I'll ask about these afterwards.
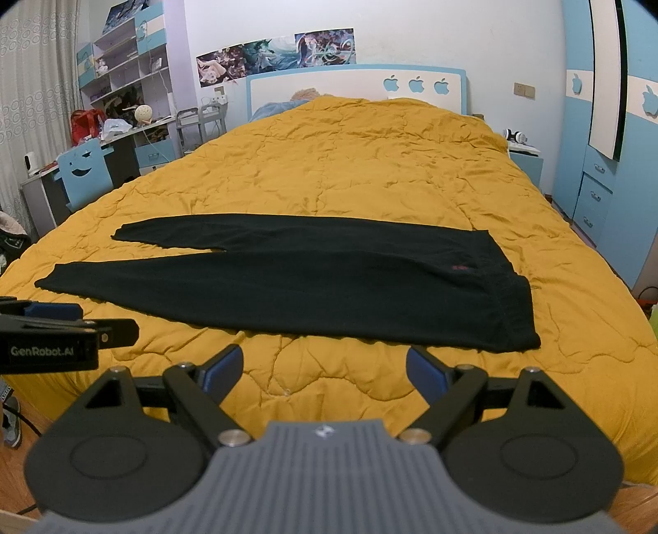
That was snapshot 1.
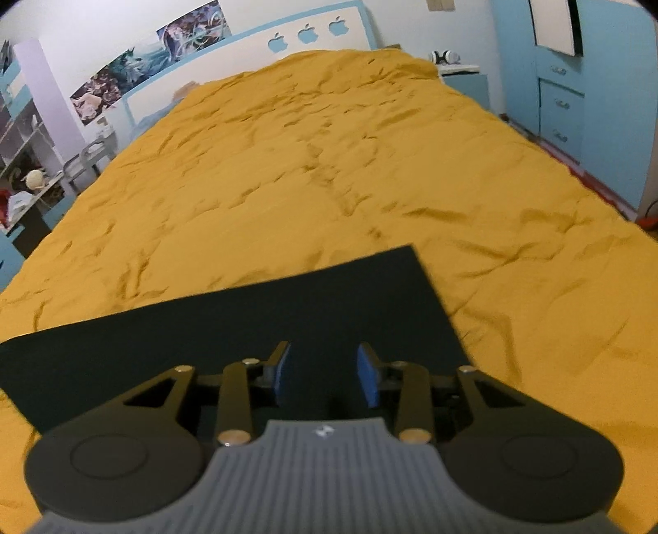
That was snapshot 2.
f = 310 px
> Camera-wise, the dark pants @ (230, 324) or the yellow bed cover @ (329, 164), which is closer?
Should be the dark pants.
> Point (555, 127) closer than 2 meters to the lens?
Yes.
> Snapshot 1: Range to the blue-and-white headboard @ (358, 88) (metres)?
Roughly 1.77 meters.
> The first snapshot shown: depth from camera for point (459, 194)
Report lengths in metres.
Estimated at 0.75 meters.
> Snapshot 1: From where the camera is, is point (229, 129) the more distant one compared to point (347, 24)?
Yes.
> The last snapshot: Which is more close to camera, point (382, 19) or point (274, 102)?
point (274, 102)
